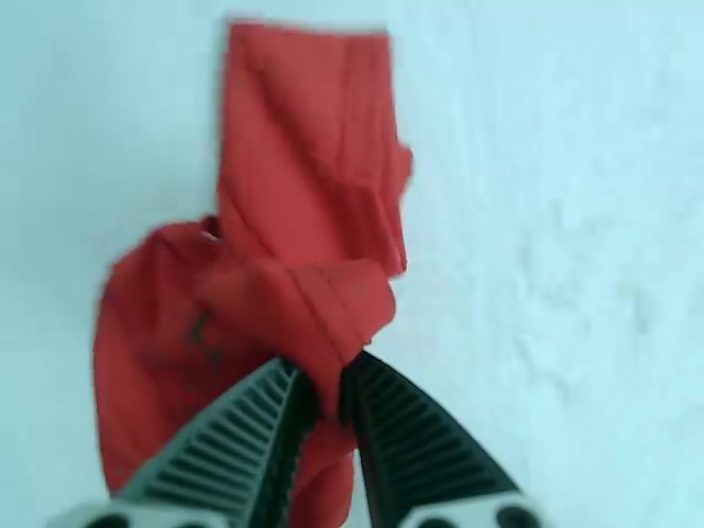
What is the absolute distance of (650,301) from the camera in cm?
21.3

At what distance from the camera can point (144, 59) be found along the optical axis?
23.7 cm

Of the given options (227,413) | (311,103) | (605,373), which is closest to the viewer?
(227,413)

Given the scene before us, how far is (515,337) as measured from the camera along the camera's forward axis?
0.748 ft

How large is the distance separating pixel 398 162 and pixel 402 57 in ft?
0.159

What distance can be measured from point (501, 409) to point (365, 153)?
0.137 meters

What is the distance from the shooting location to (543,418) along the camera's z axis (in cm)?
23.2

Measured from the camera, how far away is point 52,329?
28.1 centimetres

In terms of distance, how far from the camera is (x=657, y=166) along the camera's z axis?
7.96 inches

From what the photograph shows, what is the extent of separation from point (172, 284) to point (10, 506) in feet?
0.724

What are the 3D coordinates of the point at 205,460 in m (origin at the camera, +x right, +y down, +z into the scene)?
(-0.026, 0.034, 0.087)

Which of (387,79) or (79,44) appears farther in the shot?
(79,44)

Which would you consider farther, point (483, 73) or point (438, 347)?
point (438, 347)

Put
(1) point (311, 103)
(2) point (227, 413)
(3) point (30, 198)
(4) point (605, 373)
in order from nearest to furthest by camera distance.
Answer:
(2) point (227, 413) → (1) point (311, 103) → (4) point (605, 373) → (3) point (30, 198)

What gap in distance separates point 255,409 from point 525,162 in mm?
163

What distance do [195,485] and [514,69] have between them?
0.632ft

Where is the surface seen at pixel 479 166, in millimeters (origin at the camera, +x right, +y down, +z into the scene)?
(55, -42, 216)

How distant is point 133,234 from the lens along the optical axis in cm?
25.8

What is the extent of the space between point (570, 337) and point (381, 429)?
0.153 m

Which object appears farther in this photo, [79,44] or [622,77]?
[79,44]

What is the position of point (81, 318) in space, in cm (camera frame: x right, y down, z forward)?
(-15.0, 3.0, 27.6)

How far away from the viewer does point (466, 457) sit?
0.292 feet

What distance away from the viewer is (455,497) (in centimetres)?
8.1
